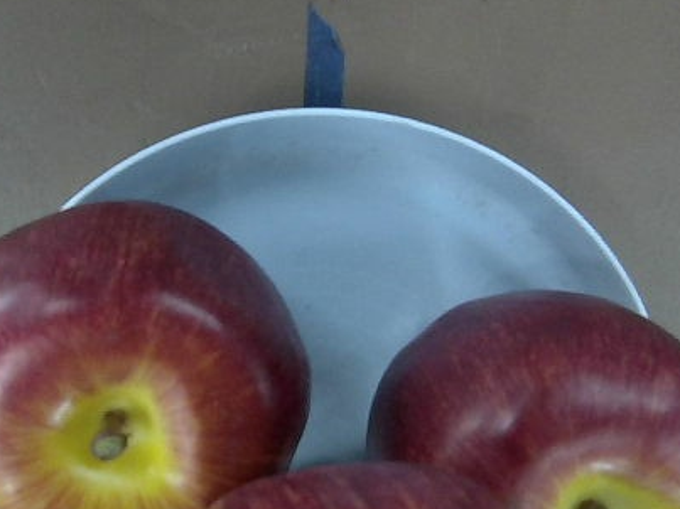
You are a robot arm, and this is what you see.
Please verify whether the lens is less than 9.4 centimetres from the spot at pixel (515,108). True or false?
False.
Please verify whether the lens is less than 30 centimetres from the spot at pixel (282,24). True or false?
True.
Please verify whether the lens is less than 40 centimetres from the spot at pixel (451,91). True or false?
True.
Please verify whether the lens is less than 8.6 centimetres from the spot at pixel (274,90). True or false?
False.
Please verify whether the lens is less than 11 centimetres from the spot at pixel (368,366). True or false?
False.
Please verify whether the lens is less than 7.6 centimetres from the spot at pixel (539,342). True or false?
False.
